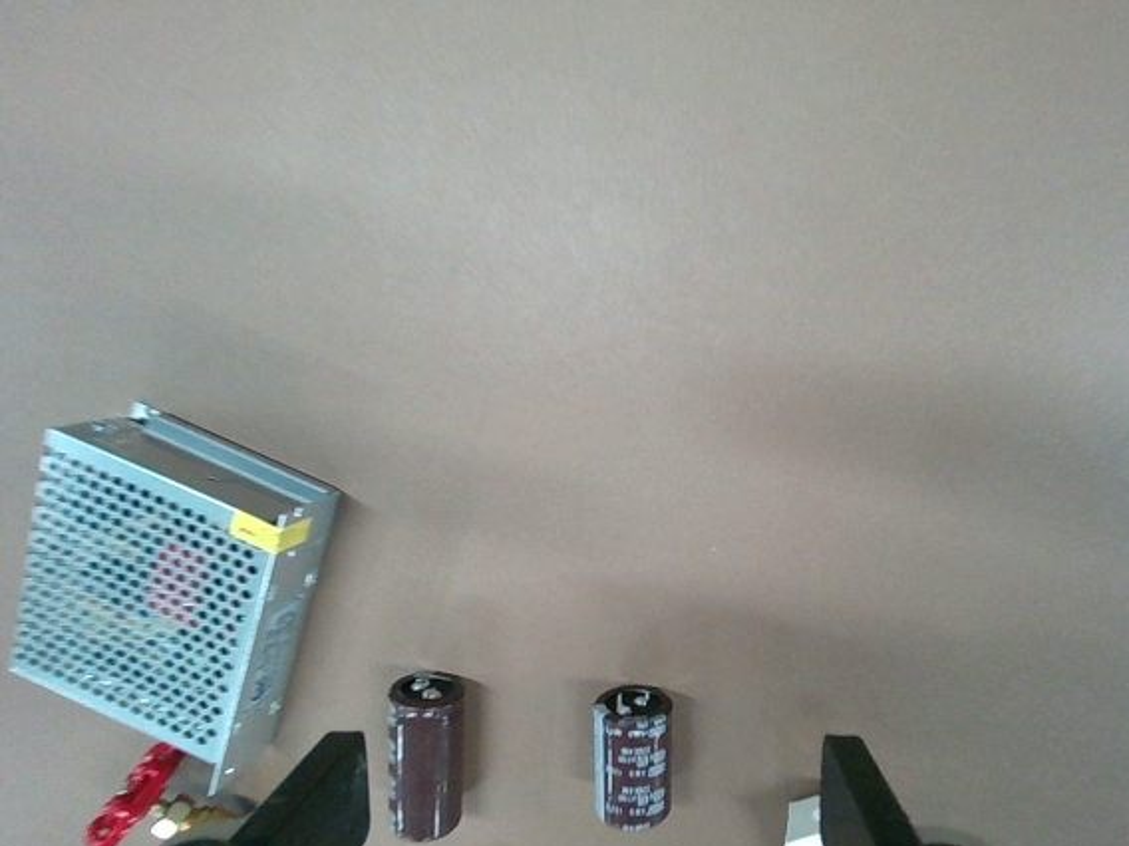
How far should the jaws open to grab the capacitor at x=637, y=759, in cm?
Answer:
2.9 cm.
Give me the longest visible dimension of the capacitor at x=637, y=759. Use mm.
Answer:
54 mm.
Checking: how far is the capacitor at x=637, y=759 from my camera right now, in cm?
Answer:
28.7 cm.
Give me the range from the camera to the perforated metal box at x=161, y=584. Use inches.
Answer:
11.5 in.
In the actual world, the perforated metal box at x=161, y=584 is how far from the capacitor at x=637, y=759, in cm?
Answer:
19.3 cm.
